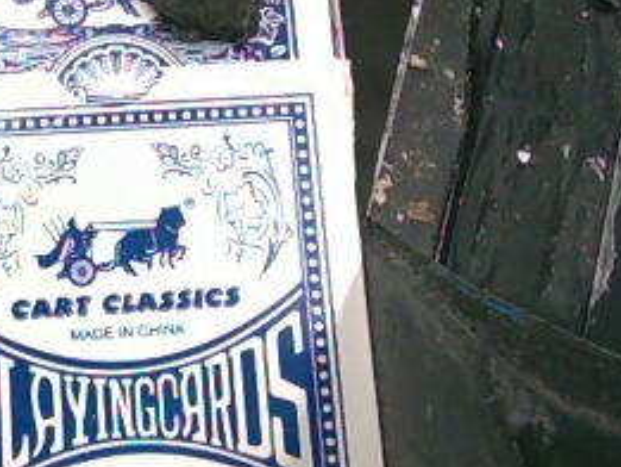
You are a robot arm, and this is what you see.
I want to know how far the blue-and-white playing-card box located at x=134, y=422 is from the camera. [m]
about 0.119 m
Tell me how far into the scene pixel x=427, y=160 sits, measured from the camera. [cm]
about 43.0 cm
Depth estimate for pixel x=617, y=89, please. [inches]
about 17.5 in
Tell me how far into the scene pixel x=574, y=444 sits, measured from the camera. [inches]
about 3.0 in
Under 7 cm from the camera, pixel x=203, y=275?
no
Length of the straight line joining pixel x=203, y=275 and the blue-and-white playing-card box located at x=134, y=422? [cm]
about 2.1 cm
